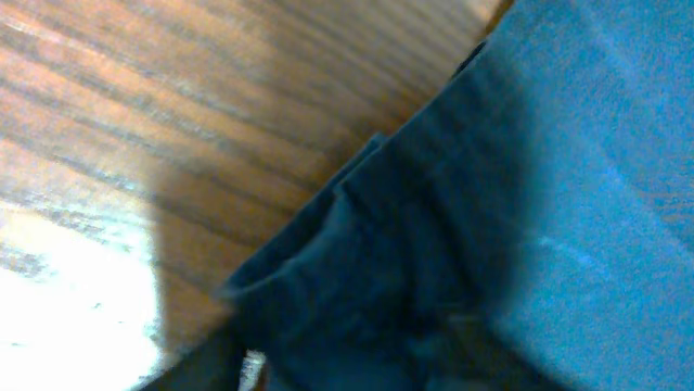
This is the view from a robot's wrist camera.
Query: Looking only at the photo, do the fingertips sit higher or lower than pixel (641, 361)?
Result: higher
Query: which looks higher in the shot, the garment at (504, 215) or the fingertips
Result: the garment at (504, 215)
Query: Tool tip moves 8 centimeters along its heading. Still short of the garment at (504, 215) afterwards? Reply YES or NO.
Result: NO
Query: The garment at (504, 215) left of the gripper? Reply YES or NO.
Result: NO
